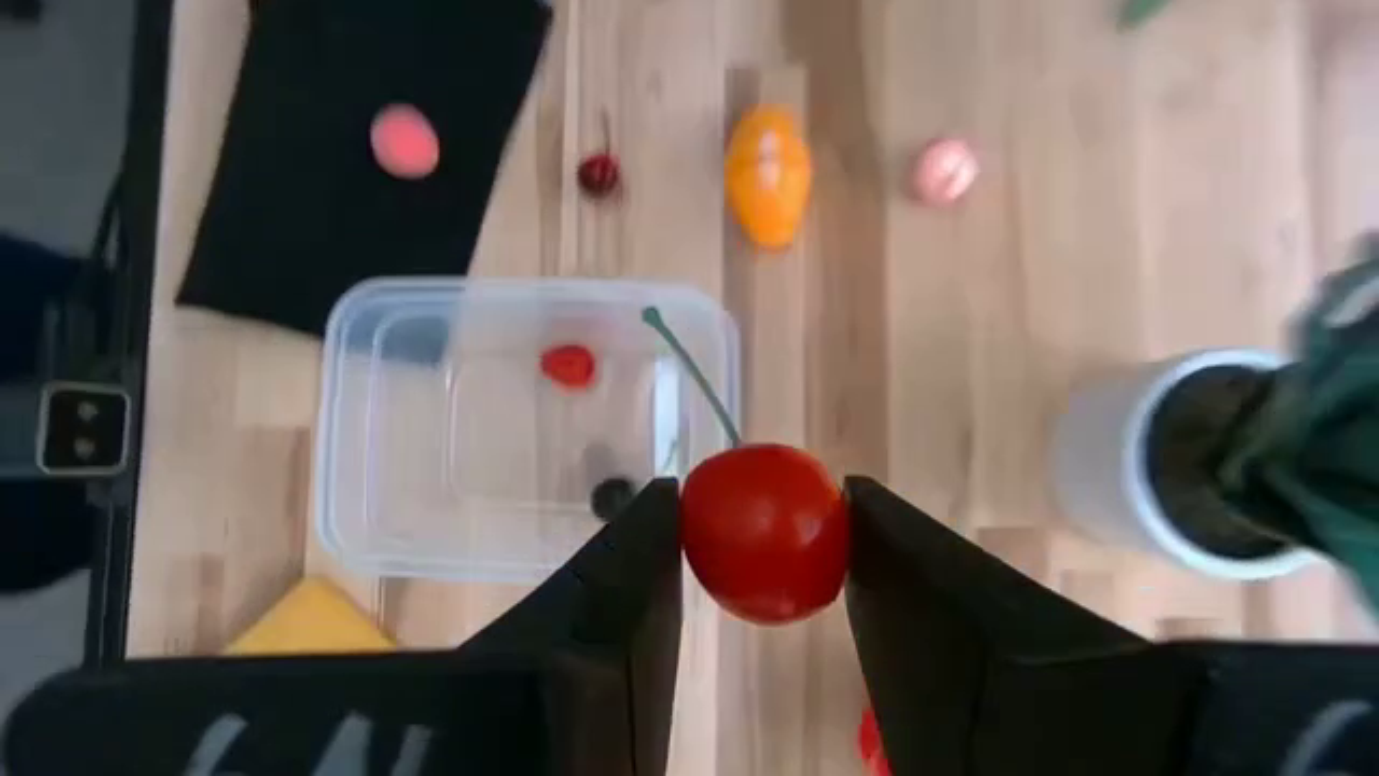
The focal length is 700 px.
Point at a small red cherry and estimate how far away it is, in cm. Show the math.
Location: (567, 363)
Opposite edges: (541, 367), (595, 367)
Apparent span = 595 − 541 = 54 px
Physical span ≈ 2.7 cm
Distance from the camera = focal length × physical span ÷ apparent span = 700 × 2.7 ÷ 54 = 35.0 cm
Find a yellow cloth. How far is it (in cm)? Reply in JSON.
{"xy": [313, 624], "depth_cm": 35.8}
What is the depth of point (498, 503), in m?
0.370
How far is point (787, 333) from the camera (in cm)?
37.5
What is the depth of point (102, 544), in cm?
37.2
